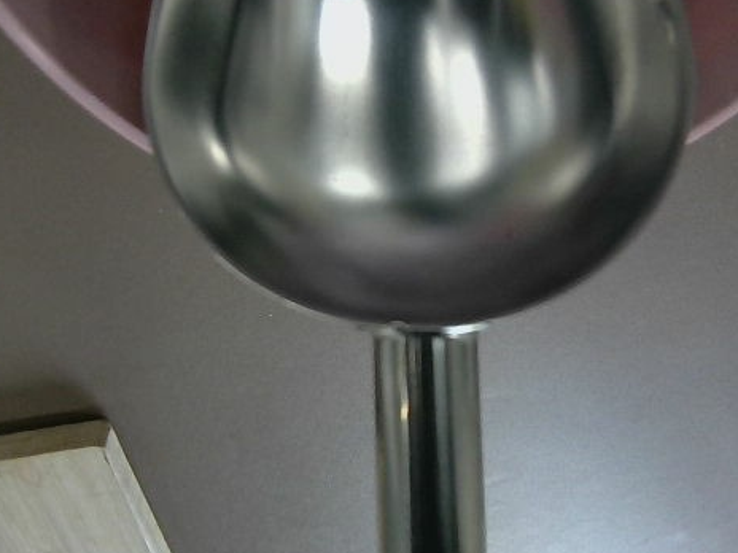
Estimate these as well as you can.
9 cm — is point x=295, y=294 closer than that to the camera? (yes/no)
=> No.
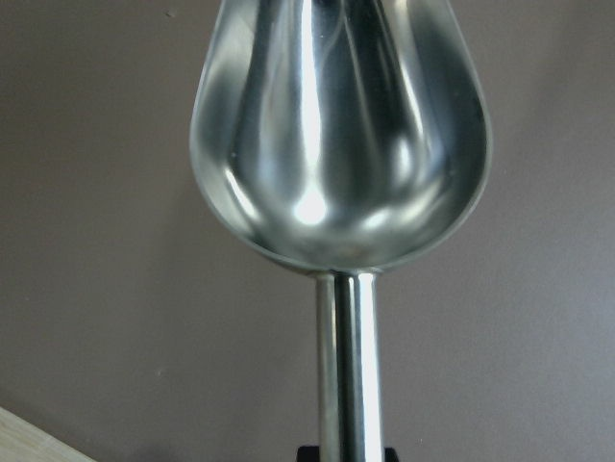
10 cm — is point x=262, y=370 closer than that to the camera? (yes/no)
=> No.
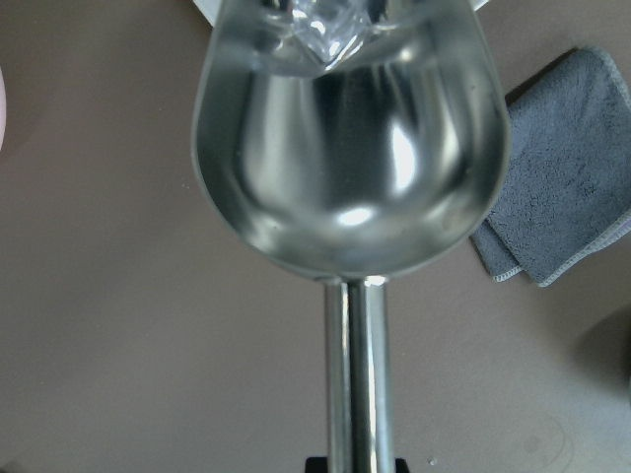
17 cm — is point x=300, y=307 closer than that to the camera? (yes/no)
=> No.
